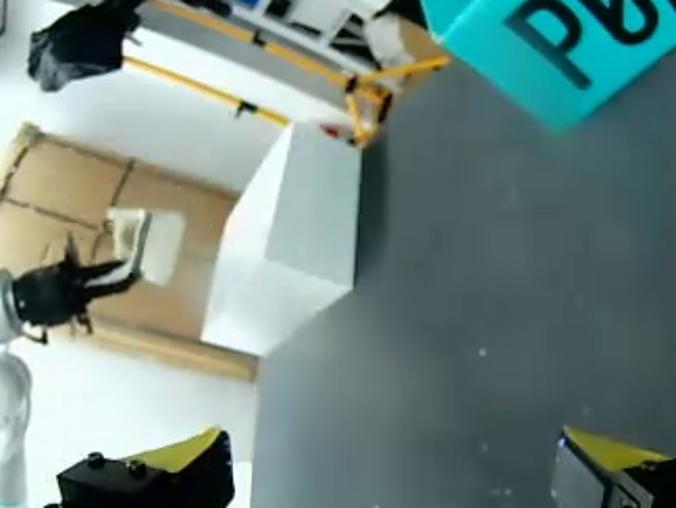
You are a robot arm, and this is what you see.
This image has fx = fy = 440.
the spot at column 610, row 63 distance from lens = 29.3 centimeters
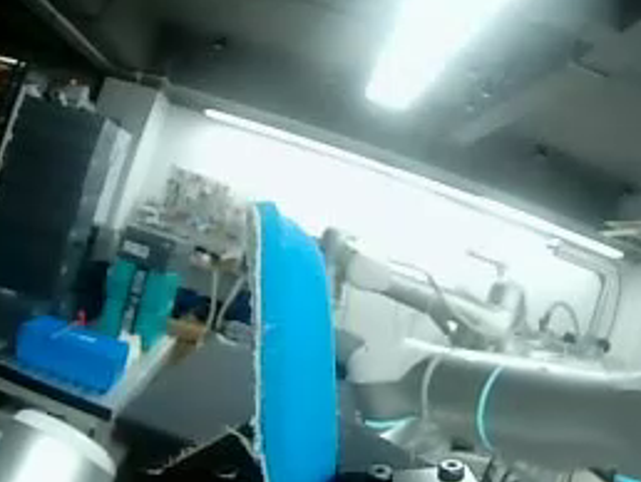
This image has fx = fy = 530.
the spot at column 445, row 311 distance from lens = 153.7 centimeters
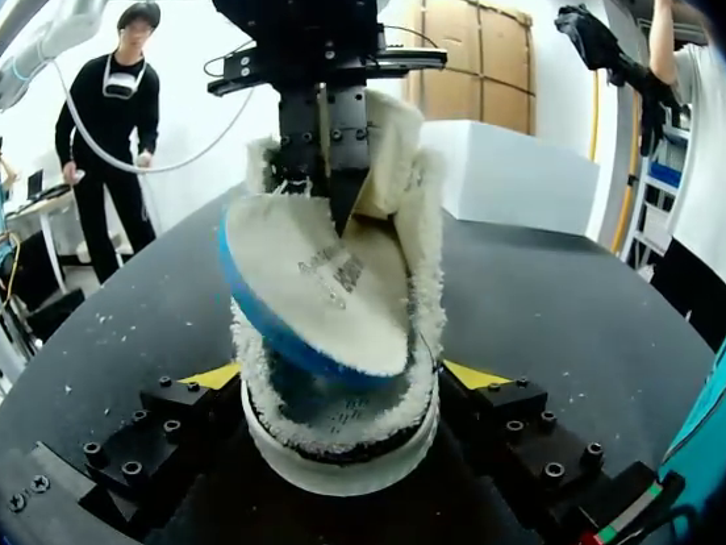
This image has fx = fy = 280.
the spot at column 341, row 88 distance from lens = 12.1 centimeters
